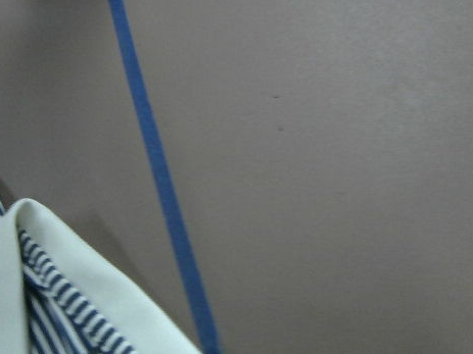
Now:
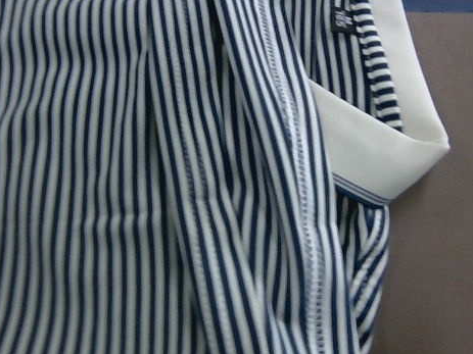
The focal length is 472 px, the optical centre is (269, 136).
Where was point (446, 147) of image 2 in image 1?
out of view
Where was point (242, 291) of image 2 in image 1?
out of view
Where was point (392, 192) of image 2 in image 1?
out of view
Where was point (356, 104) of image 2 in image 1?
out of view
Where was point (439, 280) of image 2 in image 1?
out of view
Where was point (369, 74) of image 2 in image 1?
out of view
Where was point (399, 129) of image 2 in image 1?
out of view
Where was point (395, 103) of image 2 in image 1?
out of view
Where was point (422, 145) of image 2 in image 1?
out of view
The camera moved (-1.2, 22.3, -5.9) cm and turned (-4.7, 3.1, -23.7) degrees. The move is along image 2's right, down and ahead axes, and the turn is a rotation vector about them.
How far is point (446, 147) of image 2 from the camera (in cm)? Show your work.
Match in image 1: out of view, so can't triangulate
Estimated depth ~ 21.6 cm
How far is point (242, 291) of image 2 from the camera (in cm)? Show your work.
Match in image 1: out of view, so can't triangulate
Estimated depth ~ 19.2 cm
